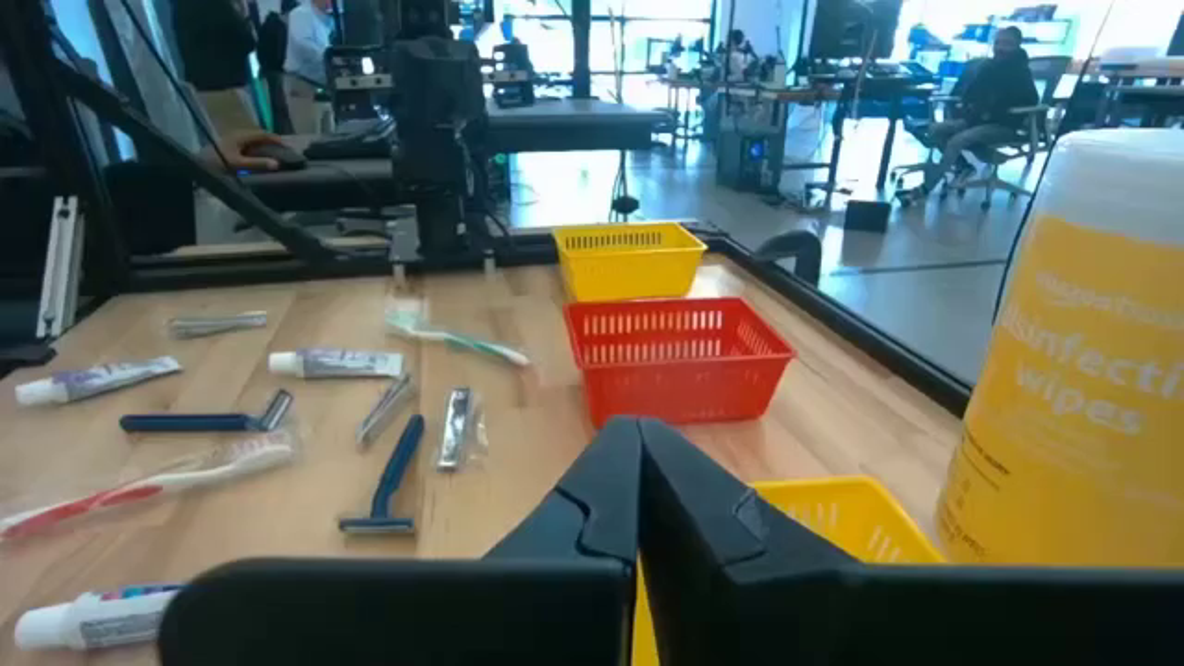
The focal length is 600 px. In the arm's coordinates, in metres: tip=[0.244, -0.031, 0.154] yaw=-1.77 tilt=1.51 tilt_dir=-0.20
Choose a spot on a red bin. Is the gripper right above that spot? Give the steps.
Red bin: pixel (679, 367)
Going straight down, the gripper lands: below the image
Gap right in the image: about 0.054 m
Gap up in the image: about 0.274 m
Image right, in the arm's axes = (cos(yaw), sin(yaw)) = (cos(-1.77), sin(-1.77)) = (-0.198, -0.980)
Image up, in the arm's axes = (-sin(yaw), cos(yaw)) = (0.980, -0.198)
Move = gap right * image right + gap up * image up = 0.054 * (-0.198, -0.980) + 0.274 * (0.980, -0.198) = (0.258, -0.107) m
New position = tip + move = (0.244, -0.031) + (0.258, -0.107) = (0.502, -0.138) m
Distance to move = sqrt(0.258^2 + (-0.107)^2) = 0.279 m
Lined up (within 0.02 m)? 0.279 >= 0.02, so no
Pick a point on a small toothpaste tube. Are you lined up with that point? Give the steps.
Small toothpaste tube: pixel (315, 363)
Going straight down, the gripper lands: below the image
Gap right in the image: about -0.226 m
Gap up in the image: about 0.335 m
Image right, in the arm's axes = (cos(yaw), sin(yaw)) = (cos(-1.77), sin(-1.77)) = (-0.198, -0.980)
Image up, in the arm's axes = (-sin(yaw), cos(yaw)) = (0.980, -0.198)
Move = gap right * image right + gap up * image up = -0.226 * (-0.198, -0.980) + 0.335 * (0.980, -0.198) = (0.373, 0.155) m
New position = tip + move = (0.244, -0.031) + (0.373, 0.155) = (0.617, 0.124) m
Distance to move = sqrt(0.373^2 + 0.155^2) = 0.404 m
Lined up (within 0.02 m)? 0.404 >= 0.02, so no
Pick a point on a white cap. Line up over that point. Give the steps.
White cap: pixel (43, 622)
Going straight down, the gripper lands: below the image
Gap right in the image: about -0.242 m
Gap up in the image: about 0.091 m
Image right, in the arm's axes = (cos(yaw), sin(yaw)) = (cos(-1.77), sin(-1.77)) = (-0.198, -0.980)
Image up, in the arm's axes = (-sin(yaw), cos(yaw)) = (0.980, -0.198)
Move = gap right * image right + gap up * image up = -0.242 * (-0.198, -0.980) + 0.091 * (0.980, -0.198) = (0.137, 0.219) m
New position = tip + move = (0.244, -0.031) + (0.137, 0.219) = (0.381, 0.188) m
Distance to move = sqrt(0.137^2 + 0.219^2) = 0.258 m
Lined up before moving (within 0.02 m)? 0.258 >= 0.02, so no
